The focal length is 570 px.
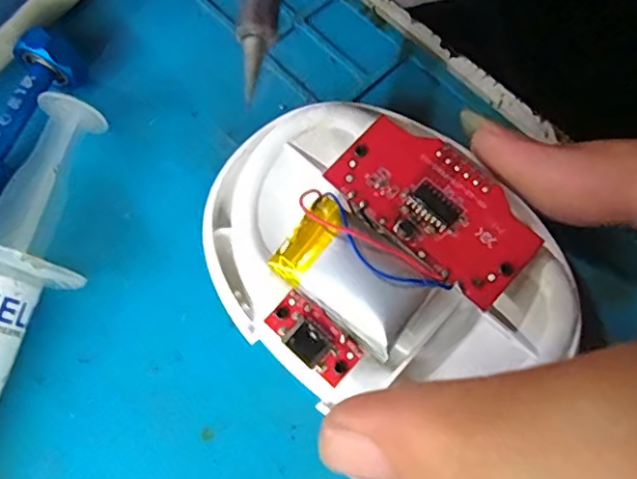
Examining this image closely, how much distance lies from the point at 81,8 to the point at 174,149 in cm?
5.1

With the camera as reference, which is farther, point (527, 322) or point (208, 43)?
point (208, 43)

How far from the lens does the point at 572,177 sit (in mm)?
117

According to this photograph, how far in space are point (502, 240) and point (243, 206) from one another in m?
0.056

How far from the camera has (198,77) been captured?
0.146 metres

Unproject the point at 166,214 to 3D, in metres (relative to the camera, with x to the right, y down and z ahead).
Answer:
(-0.037, -0.006, 0.137)

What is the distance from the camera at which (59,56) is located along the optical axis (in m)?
0.132

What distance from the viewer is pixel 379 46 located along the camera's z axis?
0.498 feet

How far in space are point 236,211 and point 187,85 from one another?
0.134 ft

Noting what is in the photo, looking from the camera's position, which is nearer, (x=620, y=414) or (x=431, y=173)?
(x=620, y=414)

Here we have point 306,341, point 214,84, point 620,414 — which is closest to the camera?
point 620,414

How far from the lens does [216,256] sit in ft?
0.415

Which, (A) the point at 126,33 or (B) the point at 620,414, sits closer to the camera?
(B) the point at 620,414

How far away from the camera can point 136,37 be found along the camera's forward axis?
150 mm

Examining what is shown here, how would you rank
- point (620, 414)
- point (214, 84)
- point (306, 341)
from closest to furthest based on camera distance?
point (620, 414)
point (306, 341)
point (214, 84)

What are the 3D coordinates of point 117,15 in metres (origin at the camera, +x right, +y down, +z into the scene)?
(-0.056, -0.062, 0.153)

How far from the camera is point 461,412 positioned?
0.249 ft

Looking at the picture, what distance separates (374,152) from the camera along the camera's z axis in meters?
0.123

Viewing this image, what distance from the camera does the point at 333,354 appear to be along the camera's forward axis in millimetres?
114

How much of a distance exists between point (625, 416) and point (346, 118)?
84 millimetres

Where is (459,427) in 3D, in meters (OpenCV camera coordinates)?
(0.018, 0.024, 0.074)

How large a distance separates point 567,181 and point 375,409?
0.212 feet

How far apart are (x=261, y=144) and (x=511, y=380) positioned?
78mm
